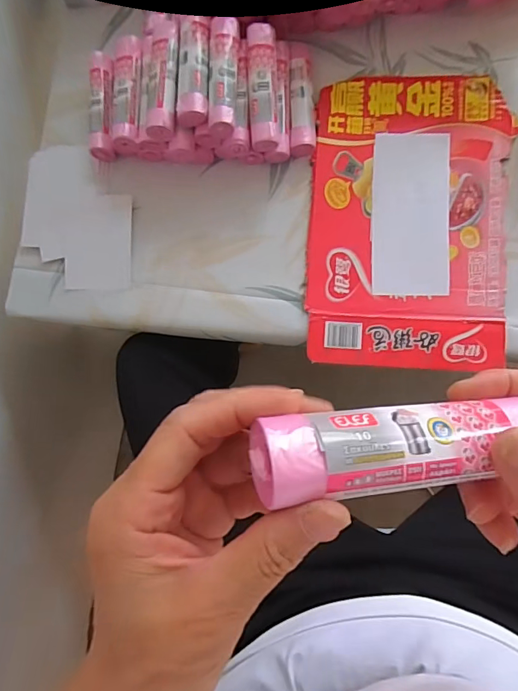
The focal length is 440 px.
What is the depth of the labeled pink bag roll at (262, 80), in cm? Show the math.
Edge pixels: (260, 23), (265, 153)
Real span ≈ 13.5 cm
Span in the image = √((265 - 260)² + (153 - 23)²) = 130 px
Depth = focal length × real span / span in the image = 440 × 13.5 / 130 = 45.7 cm
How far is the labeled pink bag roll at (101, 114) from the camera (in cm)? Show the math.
Edge pixels: (98, 51), (102, 162)
Real span ≈ 12.5 cm
Span in the image = √((102 - 98)² + (162 - 51)²) = 111 px
Depth = focal length × real span / span in the image = 440 × 12.5 / 111 = 49.5 cm
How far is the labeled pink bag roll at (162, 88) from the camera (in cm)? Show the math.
Edge pixels: (165, 19), (159, 142)
Real span ≈ 12.6 cm
Span in the image = √((165 - 159)² + (142 - 19)²) = 123 px
Depth = focal length × real span / span in the image = 440 × 12.6 / 123 = 45.1 cm
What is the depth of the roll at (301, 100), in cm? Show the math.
Edge pixels: (302, 43), (302, 157)
Real span ≈ 12.4 cm
Span in the image = 157 - 43 = 114 px
Depth = focal length × real span / span in the image = 440 × 12.4 / 114 = 47.9 cm
